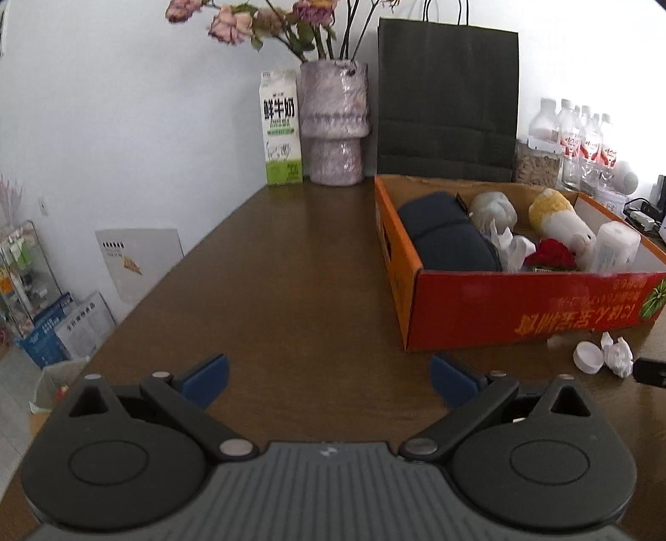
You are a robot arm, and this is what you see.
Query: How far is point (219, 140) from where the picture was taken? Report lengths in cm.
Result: I'd estimate 68.7 cm.
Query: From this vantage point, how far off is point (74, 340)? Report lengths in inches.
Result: 37.5 in from the camera.
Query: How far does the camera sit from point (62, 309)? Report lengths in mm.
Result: Close to 1076 mm.
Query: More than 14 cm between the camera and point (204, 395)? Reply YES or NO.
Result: NO
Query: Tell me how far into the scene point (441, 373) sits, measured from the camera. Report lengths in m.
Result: It's about 0.117 m away.
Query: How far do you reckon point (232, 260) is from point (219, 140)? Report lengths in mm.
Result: Around 477 mm.
